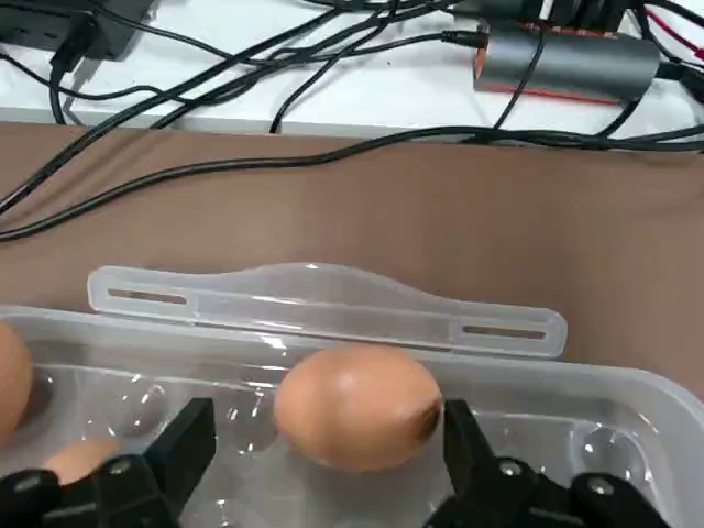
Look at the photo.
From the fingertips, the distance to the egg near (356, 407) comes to 3 cm.
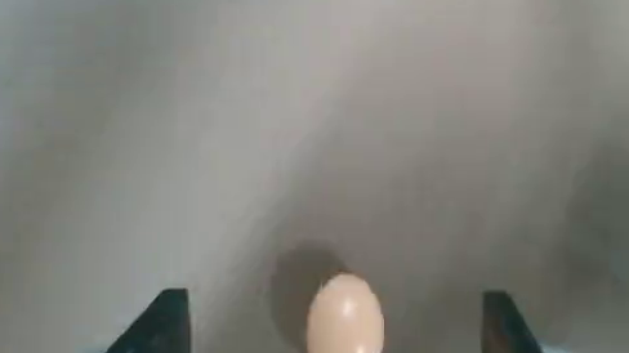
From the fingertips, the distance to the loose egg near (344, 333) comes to 10 cm.
